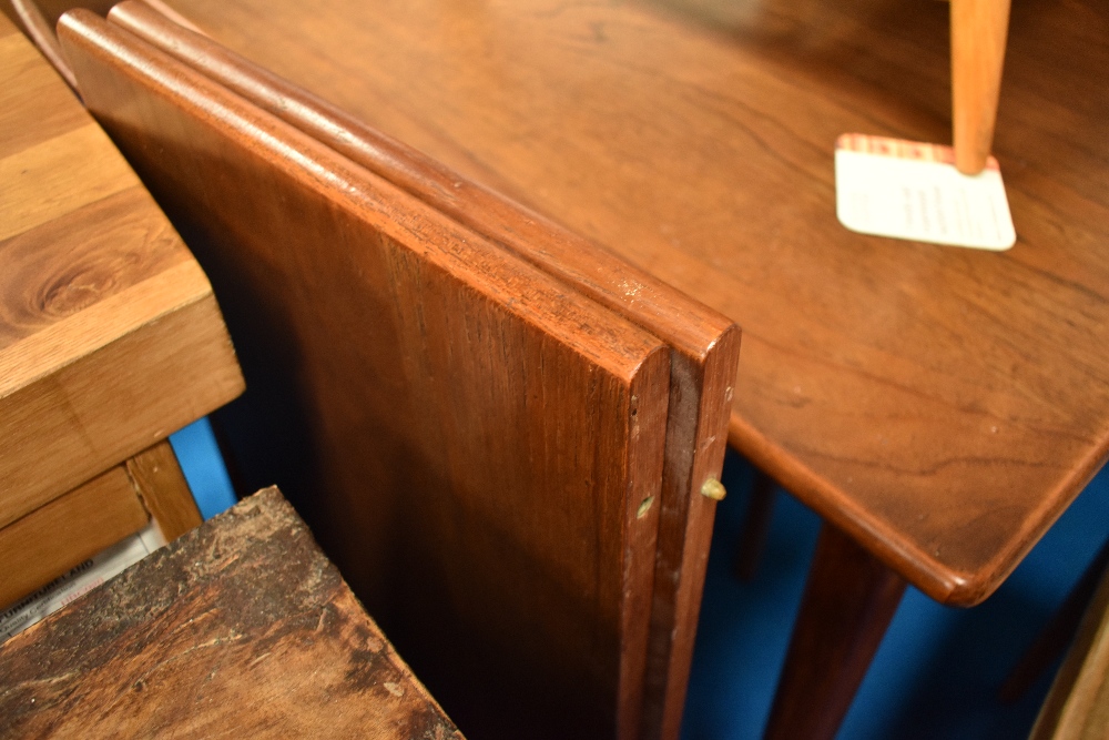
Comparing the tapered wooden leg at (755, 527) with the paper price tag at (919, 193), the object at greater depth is the tapered wooden leg.
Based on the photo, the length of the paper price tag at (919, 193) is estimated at 10.0 cm.
